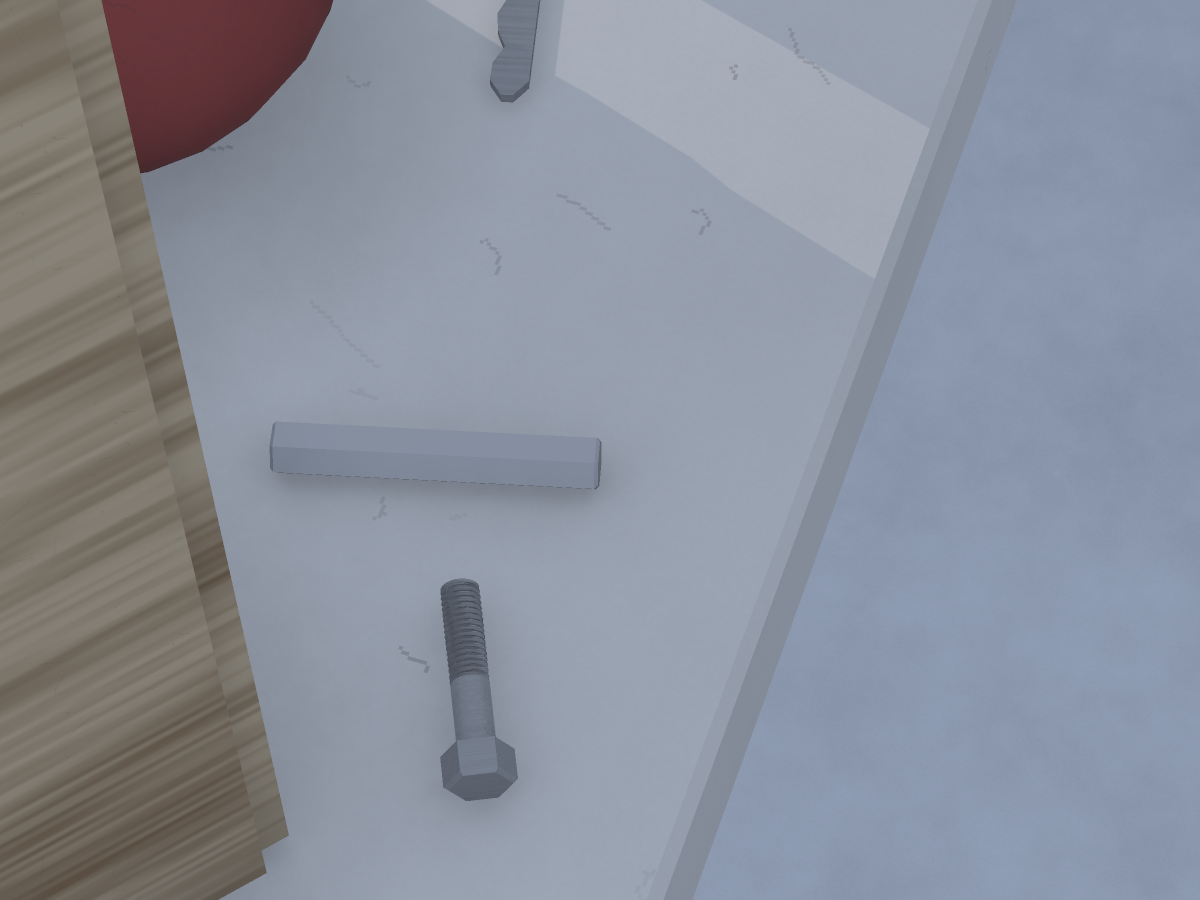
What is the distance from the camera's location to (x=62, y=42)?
0.379 m

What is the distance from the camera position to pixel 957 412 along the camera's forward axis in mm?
1673

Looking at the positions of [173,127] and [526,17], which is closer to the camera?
[173,127]

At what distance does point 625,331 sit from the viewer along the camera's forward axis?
0.591 metres

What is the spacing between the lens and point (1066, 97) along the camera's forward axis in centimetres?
176.1

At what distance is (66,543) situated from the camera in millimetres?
449

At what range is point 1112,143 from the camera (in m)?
1.747

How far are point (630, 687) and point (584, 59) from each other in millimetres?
116

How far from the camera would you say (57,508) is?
0.443 meters

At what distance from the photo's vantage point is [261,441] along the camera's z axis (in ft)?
1.912

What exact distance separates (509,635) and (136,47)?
0.102m

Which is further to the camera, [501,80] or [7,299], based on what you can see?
[501,80]

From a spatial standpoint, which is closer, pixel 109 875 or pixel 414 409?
pixel 109 875

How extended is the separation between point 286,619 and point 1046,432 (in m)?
1.127

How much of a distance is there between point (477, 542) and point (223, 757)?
0.074 meters

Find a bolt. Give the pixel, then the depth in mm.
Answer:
[472, 707], 549 mm

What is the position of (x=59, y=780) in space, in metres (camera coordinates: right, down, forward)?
(-0.070, 0.043, 0.492)

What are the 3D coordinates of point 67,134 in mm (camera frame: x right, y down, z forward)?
(-55, -32, 390)
